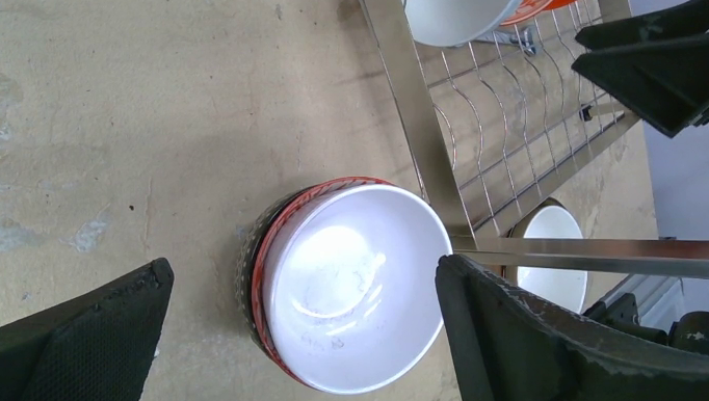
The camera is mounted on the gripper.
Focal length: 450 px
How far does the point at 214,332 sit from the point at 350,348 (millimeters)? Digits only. 86
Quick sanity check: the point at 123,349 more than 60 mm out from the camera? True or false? True.
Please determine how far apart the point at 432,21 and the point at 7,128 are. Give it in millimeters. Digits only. 258
